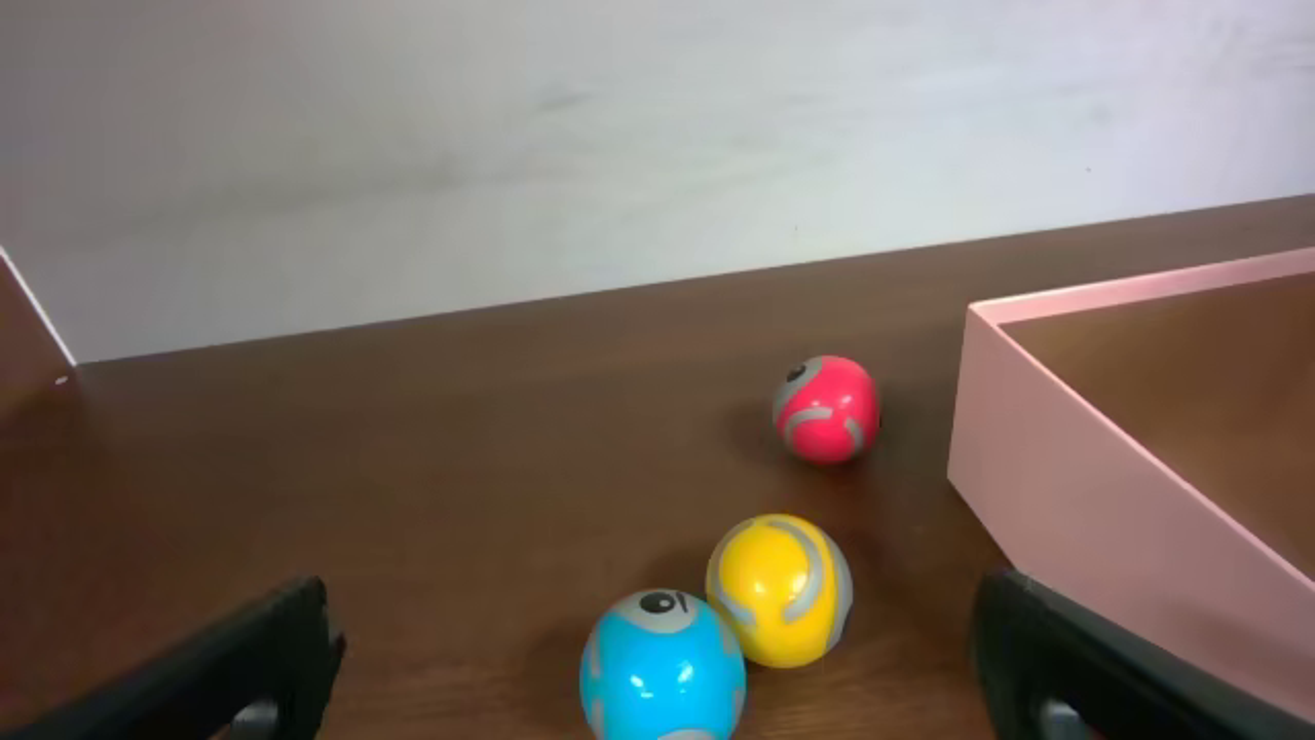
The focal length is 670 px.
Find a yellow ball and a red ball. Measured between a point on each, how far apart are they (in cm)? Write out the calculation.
Yellow ball: at (777, 568), depth ≈ 25.0 cm
Red ball: at (829, 408), depth ≈ 34.8 cm
Gap in the image plane ≈ 7.0 cm
Depth gap = 34.8 - 25.0 = 9.8 cm
Straight-line distance = √(gap in the image plane² + depth gap²) = √(7.0² + 9.8²) = 12.0 cm
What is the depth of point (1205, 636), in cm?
20.1
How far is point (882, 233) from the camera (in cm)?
61.1
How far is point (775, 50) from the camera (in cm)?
53.6
